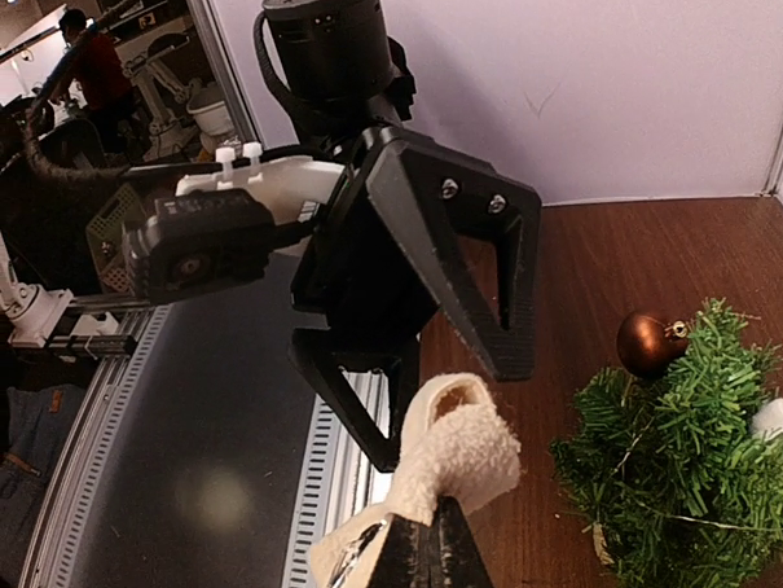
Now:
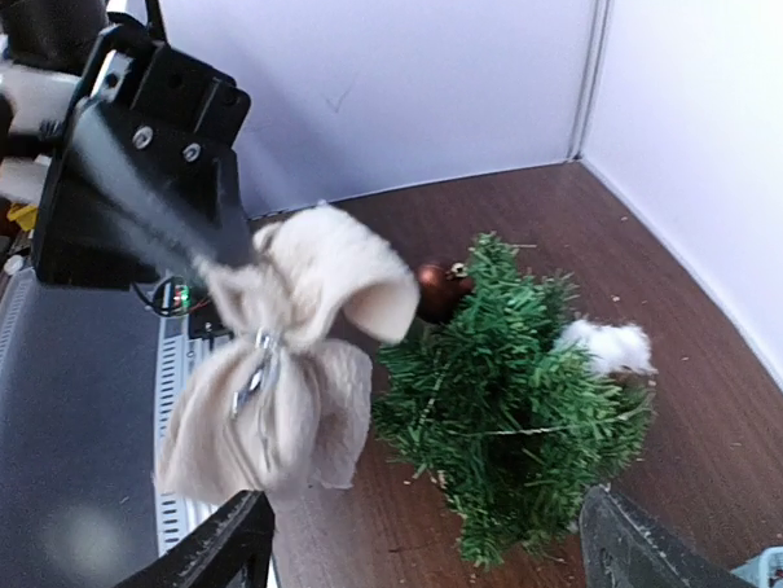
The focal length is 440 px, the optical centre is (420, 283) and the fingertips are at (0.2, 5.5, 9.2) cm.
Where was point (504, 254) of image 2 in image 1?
[732, 326]
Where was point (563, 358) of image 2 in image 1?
[769, 450]
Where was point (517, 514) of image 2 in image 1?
[668, 586]
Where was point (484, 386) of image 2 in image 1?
[685, 463]
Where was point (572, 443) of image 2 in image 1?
[751, 536]
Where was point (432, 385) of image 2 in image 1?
[625, 442]
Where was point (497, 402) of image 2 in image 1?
[690, 478]
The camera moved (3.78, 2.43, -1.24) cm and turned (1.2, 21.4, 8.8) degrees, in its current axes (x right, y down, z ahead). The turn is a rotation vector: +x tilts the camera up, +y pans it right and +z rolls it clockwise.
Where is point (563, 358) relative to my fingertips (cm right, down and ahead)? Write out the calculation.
Same point in image 1: (769, 450)
Lens distortion: too large to triangulate
Estimated depth ≈ 22.4 cm
Right of the camera ≈ 7.6 cm
Down from the camera ≈ 4.0 cm
Offset = (right, down, depth) - fingertips = (7.6, 4.0, 22.4) - (0.2, 5.5, 9.2) = (7.4, -1.5, 13.2) cm
Between the fingers? no
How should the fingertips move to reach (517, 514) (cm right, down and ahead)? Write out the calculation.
Same point in image 1: (668, 586)
Lens distortion: too large to triangulate
Estimated depth ≈ 25.3 cm
Right of the camera ≈ 6.2 cm
Down from the camera ≈ 14.9 cm
Offset = (right, down, depth) - fingertips = (6.2, 14.9, 25.3) - (0.2, 5.5, 9.2) = (6.0, 9.4, 16.1) cm
Between the fingers? no
